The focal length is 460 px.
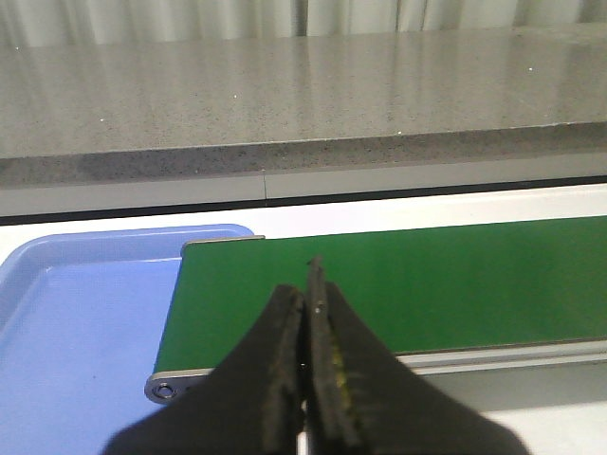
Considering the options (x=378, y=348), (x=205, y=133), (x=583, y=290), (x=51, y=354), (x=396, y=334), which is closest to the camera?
(x=378, y=348)

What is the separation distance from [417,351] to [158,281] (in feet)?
0.947

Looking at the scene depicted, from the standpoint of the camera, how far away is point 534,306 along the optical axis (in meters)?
0.355

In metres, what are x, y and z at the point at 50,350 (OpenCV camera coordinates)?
(-0.225, 0.128, 0.416)

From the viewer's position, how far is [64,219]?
60.8 cm

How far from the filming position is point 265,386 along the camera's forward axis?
2.83 inches

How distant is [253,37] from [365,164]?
2.121ft

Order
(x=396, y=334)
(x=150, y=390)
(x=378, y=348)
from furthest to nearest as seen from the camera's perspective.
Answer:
1. (x=396, y=334)
2. (x=150, y=390)
3. (x=378, y=348)

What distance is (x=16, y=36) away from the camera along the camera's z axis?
1.070 meters

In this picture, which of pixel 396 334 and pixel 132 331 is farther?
pixel 132 331

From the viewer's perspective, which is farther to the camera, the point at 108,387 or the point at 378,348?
the point at 108,387

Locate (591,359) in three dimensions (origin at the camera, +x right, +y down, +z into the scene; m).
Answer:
(0.206, 0.110, 0.335)

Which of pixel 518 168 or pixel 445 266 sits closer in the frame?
pixel 445 266

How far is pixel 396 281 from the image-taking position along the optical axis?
1.266 feet

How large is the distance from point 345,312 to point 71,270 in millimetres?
494

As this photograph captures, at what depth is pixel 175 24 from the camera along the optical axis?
3.566 ft

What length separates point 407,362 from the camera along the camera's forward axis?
31.9 cm

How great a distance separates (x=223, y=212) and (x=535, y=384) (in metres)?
0.403

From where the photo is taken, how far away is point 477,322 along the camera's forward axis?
0.343m

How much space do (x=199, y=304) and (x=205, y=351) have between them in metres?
0.049

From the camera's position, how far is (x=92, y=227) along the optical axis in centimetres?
59.1

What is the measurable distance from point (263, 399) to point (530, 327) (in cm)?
32.3

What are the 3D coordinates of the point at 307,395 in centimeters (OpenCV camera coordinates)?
(0.1, 3.6, 8.9)
